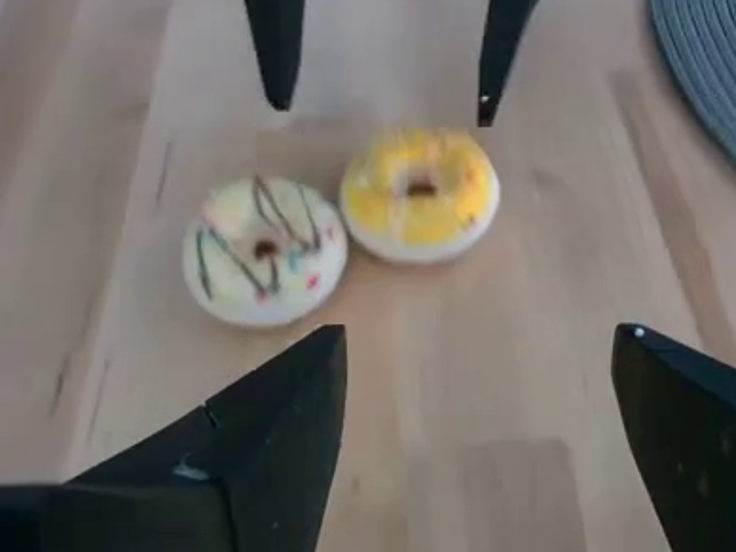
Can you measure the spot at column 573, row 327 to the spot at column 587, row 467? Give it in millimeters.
approx. 40 millimeters
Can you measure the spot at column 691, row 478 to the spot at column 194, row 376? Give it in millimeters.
approx. 140 millimeters
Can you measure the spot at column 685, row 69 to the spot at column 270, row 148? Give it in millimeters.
approx. 159 millimeters
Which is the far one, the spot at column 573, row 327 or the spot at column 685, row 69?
the spot at column 685, row 69
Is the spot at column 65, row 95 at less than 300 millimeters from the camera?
yes
